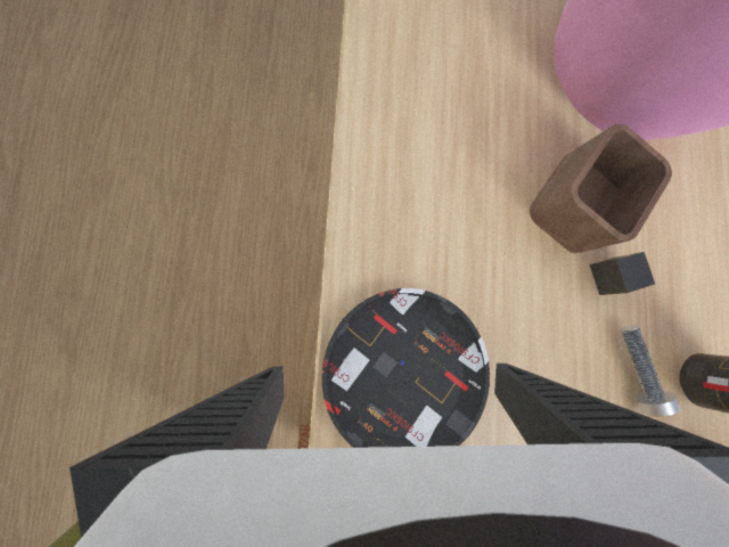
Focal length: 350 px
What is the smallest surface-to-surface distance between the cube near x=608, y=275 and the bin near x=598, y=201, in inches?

0.6

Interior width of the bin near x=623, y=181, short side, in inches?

2.4

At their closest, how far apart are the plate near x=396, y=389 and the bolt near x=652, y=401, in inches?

5.6

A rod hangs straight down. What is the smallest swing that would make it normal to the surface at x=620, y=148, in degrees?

90

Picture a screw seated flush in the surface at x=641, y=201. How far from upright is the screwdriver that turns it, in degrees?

90

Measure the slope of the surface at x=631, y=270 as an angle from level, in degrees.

0

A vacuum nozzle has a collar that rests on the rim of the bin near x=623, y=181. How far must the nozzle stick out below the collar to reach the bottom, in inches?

2.0

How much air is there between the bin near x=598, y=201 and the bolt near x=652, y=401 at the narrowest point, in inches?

3.2

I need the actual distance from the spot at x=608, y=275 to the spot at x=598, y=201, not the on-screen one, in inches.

3.1

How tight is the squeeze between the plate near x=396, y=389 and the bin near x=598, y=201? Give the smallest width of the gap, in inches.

4.8

